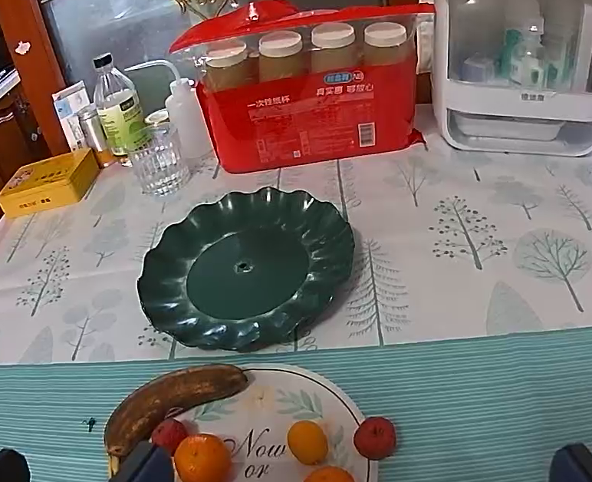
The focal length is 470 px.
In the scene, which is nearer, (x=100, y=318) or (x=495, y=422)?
(x=495, y=422)

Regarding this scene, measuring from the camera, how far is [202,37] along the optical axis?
554 mm

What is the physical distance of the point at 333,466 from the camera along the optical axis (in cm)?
31.3

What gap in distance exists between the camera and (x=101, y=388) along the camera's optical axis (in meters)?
0.43

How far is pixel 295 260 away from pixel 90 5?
0.62m

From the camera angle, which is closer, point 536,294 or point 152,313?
point 536,294

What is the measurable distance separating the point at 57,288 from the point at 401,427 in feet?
1.54

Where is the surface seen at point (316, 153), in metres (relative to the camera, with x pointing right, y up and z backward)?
(0.027, 0.125, -0.660)

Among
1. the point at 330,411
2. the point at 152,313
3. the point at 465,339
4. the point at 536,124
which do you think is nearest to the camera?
the point at 330,411

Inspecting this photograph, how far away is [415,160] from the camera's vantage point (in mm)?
644

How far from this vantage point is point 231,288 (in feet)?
1.64

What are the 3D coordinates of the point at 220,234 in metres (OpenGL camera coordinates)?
(-0.092, 0.009, -0.569)

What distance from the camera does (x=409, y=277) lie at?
0.48 m

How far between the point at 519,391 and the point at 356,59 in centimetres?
43.6

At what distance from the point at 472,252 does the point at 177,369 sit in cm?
33.5

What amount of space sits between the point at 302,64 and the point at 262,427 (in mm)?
429

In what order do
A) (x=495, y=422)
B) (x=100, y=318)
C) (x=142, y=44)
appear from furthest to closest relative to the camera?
(x=142, y=44), (x=100, y=318), (x=495, y=422)

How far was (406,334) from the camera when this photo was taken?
0.42 m

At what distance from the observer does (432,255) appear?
49.5 cm

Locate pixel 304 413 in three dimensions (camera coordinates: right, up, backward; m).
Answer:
(0.005, -0.146, -0.380)

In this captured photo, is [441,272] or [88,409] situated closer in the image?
[88,409]

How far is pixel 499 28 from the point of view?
0.54m

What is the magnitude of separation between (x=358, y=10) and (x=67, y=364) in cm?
53.8
